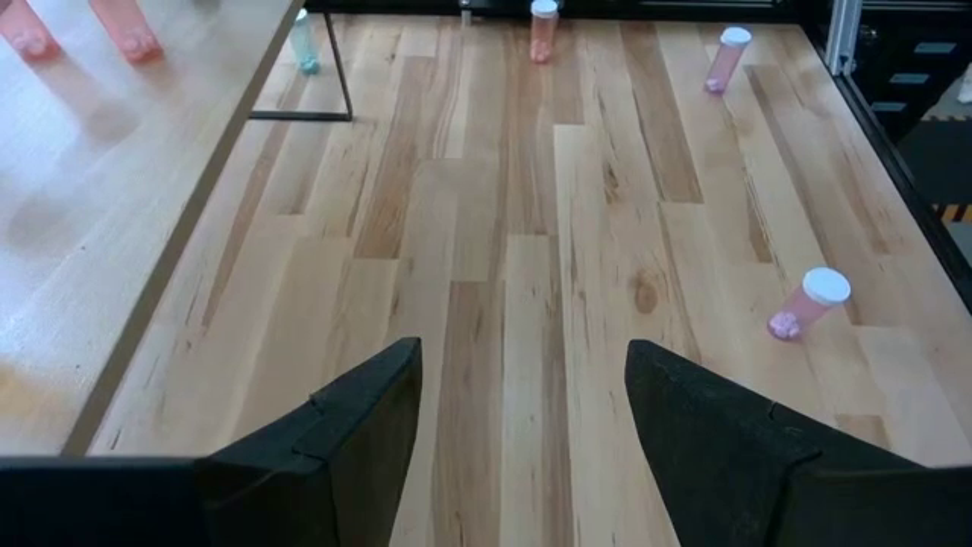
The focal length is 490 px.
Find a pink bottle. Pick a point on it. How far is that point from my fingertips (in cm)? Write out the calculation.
Where the fingertips would meet: at (535, 363), depth ≈ 11.0 cm
Pink bottle: at (822, 294), depth ≈ 31.3 cm
Forward = object depth − fingertip depth = 31.3 − 11.0 = 20.3 cm
Right of the fingertips ≈ 20.4 cm
Down from the fingertips ≈ -0.9 cm
Straight-line distance = √(forward² + right² + down²) = √(20.3² + 20.4² + (-0.9)²) = 28.8 cm
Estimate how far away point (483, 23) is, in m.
0.597
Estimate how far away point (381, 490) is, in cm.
7.7
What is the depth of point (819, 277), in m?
0.320
